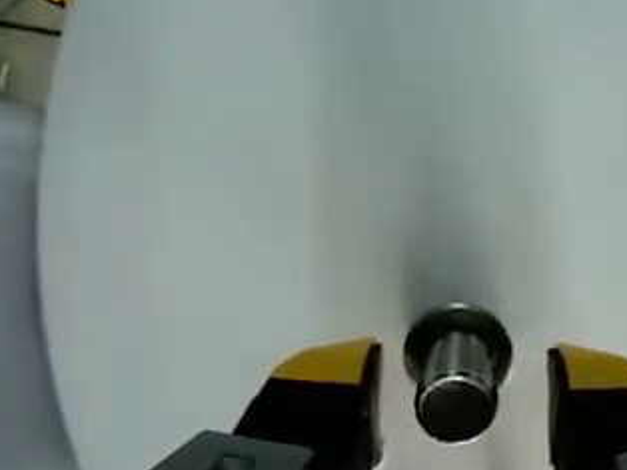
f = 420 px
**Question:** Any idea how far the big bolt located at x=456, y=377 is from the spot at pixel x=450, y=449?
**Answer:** about 8.2 cm

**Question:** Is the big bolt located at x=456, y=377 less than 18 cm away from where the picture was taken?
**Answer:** yep

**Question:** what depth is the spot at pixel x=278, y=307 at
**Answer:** about 17.3 cm

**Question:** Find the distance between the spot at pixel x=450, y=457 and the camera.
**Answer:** about 14.7 cm

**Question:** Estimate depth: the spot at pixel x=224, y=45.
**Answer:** about 19.0 cm

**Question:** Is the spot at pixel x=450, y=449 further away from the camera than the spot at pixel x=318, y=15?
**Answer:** nope

